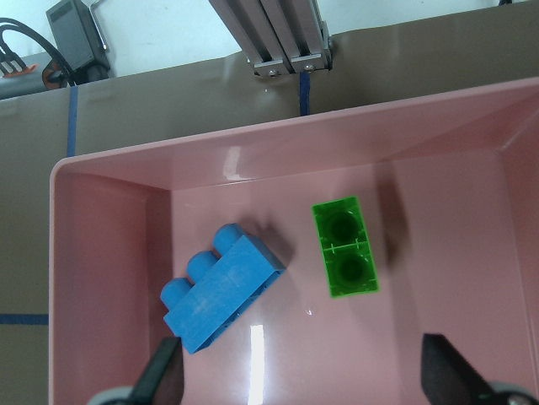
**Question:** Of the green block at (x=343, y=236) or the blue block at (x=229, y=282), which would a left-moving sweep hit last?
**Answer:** The blue block

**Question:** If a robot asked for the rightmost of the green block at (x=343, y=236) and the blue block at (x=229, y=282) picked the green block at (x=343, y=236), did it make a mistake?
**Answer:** No

